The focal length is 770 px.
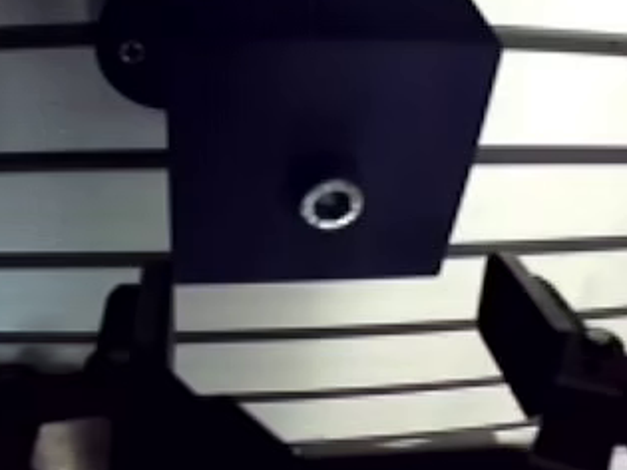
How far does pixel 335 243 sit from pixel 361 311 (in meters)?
0.139

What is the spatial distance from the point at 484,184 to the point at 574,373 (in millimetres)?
171

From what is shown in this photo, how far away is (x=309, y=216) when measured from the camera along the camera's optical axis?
177 millimetres

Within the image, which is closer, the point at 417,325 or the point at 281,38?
the point at 281,38

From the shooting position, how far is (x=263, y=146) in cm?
17.3

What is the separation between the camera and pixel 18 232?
27.2cm

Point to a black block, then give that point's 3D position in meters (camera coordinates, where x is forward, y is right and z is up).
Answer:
[323,96], at (0.166, 0.002, 0.030)

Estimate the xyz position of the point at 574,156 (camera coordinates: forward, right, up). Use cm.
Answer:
(28.9, 10.4, 3.0)

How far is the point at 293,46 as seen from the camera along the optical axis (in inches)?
6.19

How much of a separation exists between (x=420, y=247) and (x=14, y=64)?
136 mm

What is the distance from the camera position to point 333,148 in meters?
0.176

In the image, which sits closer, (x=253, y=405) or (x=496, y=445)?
(x=253, y=405)

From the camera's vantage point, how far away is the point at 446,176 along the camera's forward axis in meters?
0.188

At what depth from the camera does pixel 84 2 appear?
0.697 feet

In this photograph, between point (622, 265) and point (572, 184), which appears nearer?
point (572, 184)

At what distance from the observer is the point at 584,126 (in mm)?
276

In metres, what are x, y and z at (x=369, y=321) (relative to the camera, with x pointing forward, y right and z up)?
(0.339, 0.025, -0.038)
